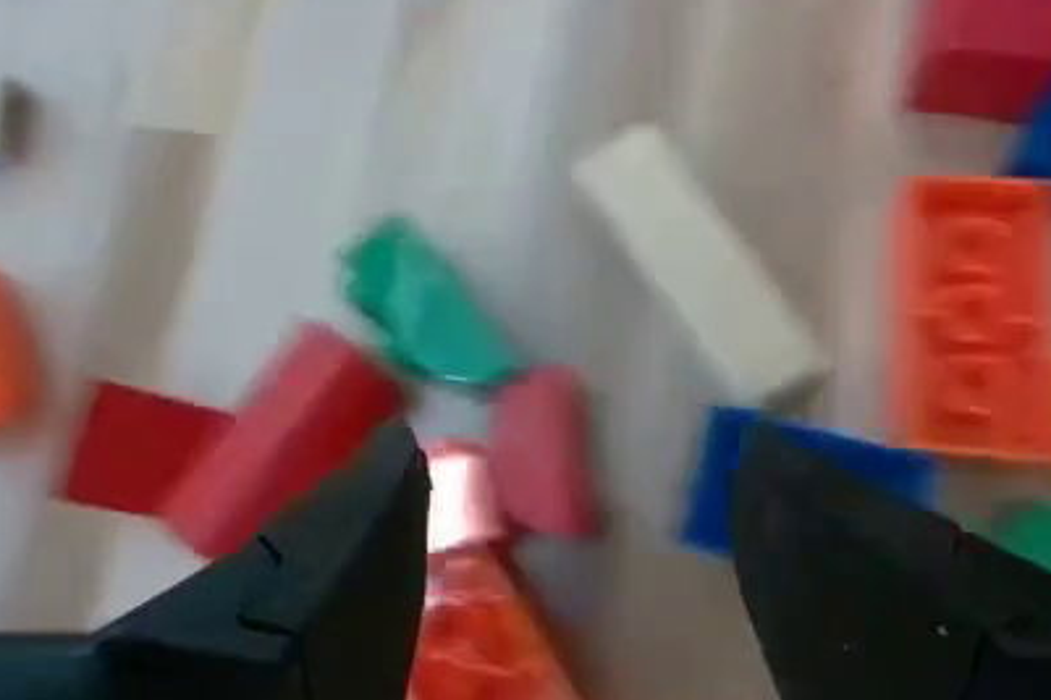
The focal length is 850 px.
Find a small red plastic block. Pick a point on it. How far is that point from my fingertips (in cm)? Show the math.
Where the fingertips would meet: pixel (574, 467), depth ≈ 11.0 cm
Small red plastic block: pixel (321, 399), depth ≈ 19.8 cm
Ahead = object depth − fingertip depth = 19.8 − 11.0 = 8.8 cm
Right of the fingertips ≈ -5.1 cm
Down from the fingertips ≈ 0.0 cm
Straight-line distance = √(ahead² + right² + down²) = √(8.8² + (-5.1)² + 0.0²) = 10.2 cm
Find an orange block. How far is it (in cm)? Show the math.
Position in the image: (978, 389)
Edges: (980, 179), (980, 457)
Apparent span = 457 − 179 = 278 px
True span ≈ 6.3 cm
Distance = focal length × true span ÷ apparent span = 850 × 6.3 ÷ 278 = 19.3 cm
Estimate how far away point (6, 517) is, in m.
0.229
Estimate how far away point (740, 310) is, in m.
0.200
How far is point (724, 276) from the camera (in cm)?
20.3
